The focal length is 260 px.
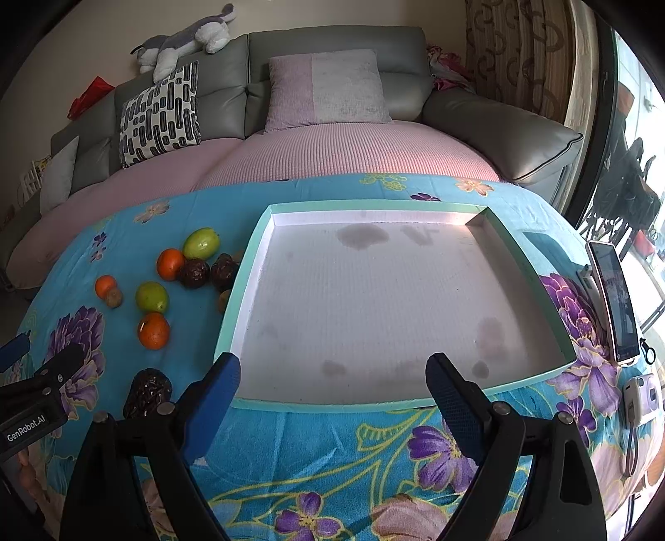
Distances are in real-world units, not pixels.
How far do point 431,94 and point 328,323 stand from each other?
1065mm

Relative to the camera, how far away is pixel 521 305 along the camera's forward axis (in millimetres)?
211

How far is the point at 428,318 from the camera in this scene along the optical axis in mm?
212

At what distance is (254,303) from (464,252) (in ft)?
0.78

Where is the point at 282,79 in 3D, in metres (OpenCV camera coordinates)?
(-0.168, -0.704, 0.644)

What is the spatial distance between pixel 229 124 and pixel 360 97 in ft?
1.75

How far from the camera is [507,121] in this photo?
1.492 feet

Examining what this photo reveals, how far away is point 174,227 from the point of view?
13.49 inches

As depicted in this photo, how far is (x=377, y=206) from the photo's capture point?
30.0 cm

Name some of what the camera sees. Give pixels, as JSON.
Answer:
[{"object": "phone", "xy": [614, 301]}]

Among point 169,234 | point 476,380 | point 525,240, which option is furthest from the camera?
point 169,234

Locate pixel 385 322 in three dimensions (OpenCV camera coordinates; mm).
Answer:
(46, 31, 213)

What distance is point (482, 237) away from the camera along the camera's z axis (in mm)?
286

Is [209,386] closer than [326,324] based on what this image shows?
Yes

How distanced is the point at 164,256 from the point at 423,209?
325 millimetres

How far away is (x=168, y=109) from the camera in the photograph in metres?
0.63

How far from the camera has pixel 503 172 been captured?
467mm

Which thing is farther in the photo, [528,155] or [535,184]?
[535,184]
